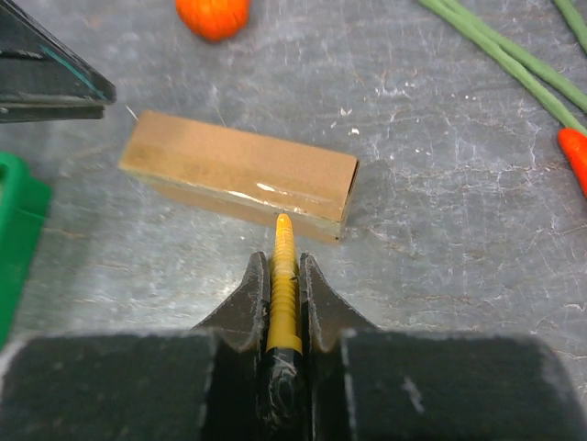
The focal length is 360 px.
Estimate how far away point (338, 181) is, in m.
0.26
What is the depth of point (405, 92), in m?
0.37
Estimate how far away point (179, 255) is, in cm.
35.4
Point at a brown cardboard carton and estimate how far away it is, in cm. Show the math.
Pixel: (249, 176)
Edges: (126, 145), (348, 201)
Apparent size = √((348 − 126)² + (201 − 145)²) = 229 px
Real size ≈ 17.8 cm
Distance = focal length × real size ÷ apparent size = 360 × 17.8 ÷ 229 = 28.0 cm
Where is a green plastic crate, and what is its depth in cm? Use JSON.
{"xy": [25, 197], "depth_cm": 34.2}
